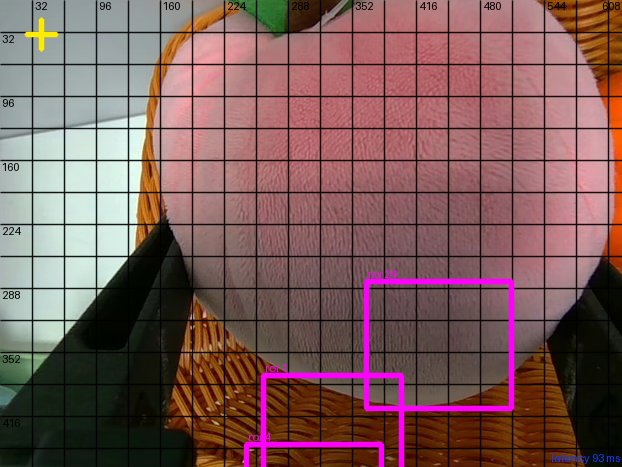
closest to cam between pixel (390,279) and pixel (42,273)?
Pixel (390,279).

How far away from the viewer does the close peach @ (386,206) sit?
7.2 centimeters.

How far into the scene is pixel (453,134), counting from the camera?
7.1 centimeters.

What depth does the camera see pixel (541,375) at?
20.0 centimeters.

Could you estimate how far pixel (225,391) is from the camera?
20.7 centimeters.

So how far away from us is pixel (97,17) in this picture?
22.7 centimeters.

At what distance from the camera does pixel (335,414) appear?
19.5 centimeters.

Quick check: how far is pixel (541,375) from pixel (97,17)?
26.8 centimeters.

